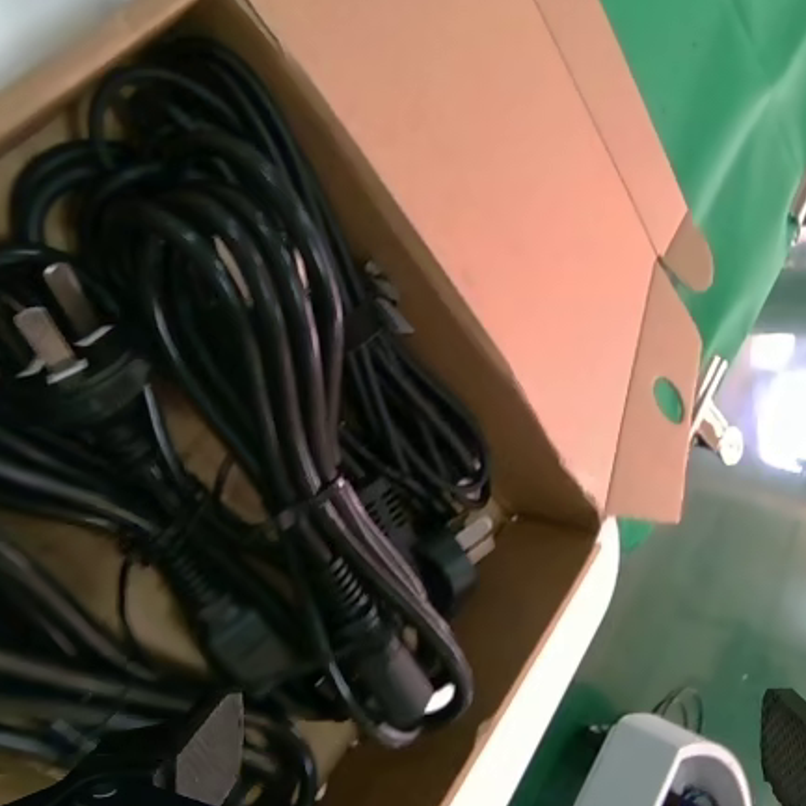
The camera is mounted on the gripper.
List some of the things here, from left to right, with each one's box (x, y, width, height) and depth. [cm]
- black power cable: [11, 39, 479, 707], 18.4 cm
- black power cable: [650, 685, 54, 48], 209.1 cm
- metal clamp: [691, 356, 54, 109], 49.0 cm

